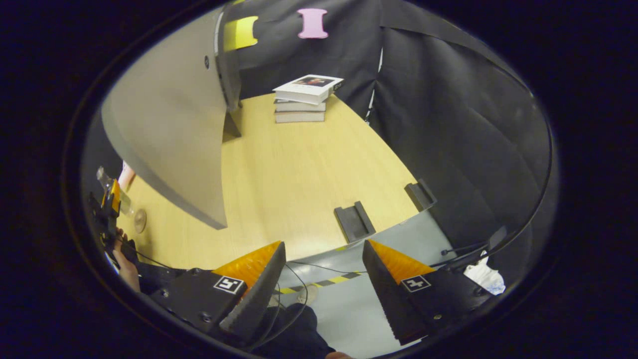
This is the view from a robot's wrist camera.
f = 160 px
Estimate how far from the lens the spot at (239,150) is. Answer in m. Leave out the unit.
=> 0.404
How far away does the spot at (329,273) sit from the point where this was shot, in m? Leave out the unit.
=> 0.836
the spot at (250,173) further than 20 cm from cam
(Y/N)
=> Y
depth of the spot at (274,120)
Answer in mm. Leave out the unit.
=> 488
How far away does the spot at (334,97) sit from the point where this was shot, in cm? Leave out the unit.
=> 60.3
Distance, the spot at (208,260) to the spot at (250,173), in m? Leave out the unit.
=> 0.245
